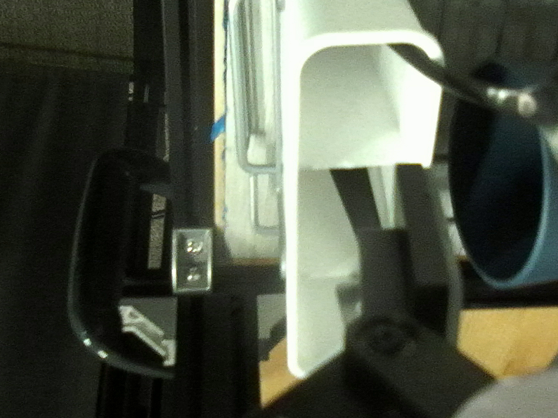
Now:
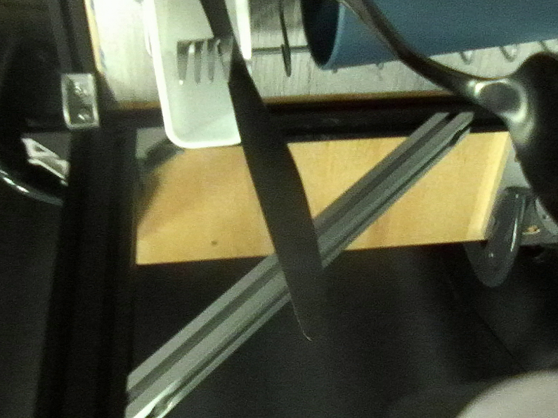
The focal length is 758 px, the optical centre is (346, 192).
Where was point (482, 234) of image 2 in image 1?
out of view
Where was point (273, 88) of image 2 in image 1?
hidden
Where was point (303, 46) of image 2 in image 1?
[449, 202]
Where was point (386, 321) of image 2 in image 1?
out of view
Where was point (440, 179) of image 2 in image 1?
out of view
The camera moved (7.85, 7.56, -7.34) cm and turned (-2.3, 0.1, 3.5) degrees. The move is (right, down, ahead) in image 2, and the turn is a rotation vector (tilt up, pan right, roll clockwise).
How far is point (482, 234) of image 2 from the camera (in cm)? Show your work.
Same point in image 1: out of view, so can't triangulate
Estimated depth: about 62.7 cm
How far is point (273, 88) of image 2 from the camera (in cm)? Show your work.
Same point in image 1: hidden, so can't triangulate
Estimated depth: about 48.8 cm
